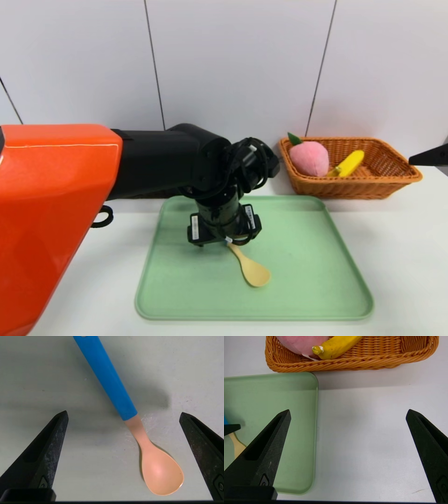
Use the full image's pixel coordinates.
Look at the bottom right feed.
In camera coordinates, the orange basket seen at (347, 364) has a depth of 25.0 cm.
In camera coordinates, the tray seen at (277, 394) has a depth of 36.4 cm.
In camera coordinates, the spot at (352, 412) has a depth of 32.7 cm.
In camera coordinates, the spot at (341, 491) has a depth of 30.5 cm.
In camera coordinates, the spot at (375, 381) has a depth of 32.9 cm.
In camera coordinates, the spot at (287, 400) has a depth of 35.6 cm.
